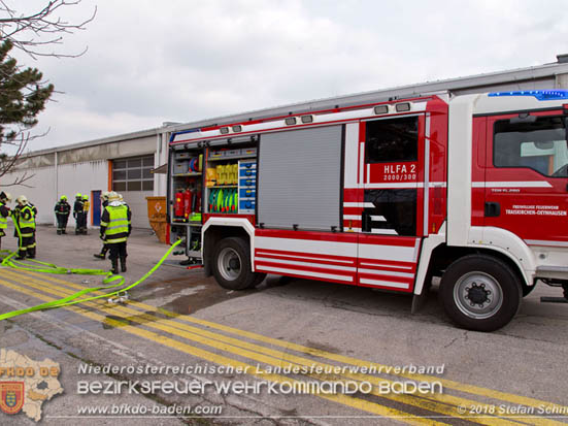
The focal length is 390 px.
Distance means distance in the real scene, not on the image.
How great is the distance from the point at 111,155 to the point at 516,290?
21382mm

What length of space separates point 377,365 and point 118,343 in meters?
2.75

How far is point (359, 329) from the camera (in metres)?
4.74

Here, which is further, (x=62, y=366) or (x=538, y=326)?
(x=538, y=326)

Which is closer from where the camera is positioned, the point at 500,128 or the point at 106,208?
the point at 500,128

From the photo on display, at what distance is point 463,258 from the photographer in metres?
4.67

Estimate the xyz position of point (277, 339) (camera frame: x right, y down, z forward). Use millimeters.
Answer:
(-69, 1437, 4417)

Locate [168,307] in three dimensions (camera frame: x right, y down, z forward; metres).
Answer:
(-1.68, 1.38, 5.72)

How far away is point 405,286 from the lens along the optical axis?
16.2 ft

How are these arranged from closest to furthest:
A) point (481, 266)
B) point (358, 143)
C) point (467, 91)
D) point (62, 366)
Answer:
point (62, 366)
point (481, 266)
point (358, 143)
point (467, 91)

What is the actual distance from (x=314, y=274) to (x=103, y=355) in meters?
2.95

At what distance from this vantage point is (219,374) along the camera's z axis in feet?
11.6

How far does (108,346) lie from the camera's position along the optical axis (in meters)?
4.20

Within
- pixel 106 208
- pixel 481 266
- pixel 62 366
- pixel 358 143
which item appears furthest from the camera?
pixel 106 208

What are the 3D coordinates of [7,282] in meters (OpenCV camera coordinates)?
(-5.23, 1.31, 7.51)

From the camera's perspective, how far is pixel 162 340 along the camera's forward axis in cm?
434

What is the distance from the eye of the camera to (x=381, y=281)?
16.8 ft

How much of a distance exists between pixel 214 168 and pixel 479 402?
5522 mm

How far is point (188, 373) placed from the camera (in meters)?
3.54

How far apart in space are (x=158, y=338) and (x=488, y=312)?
3816 millimetres

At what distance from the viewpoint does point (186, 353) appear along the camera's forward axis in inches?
157

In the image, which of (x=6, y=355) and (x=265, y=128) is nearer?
(x=6, y=355)

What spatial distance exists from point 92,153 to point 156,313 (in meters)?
20.4
